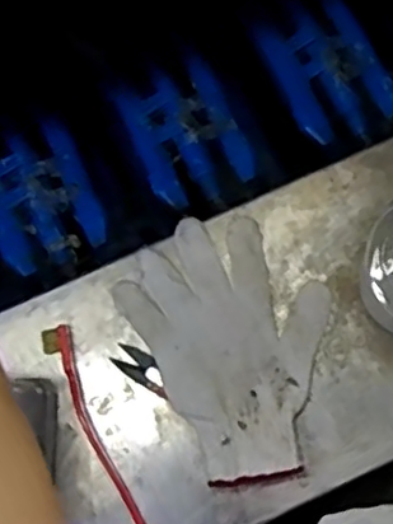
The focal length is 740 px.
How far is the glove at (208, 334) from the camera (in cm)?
57.8
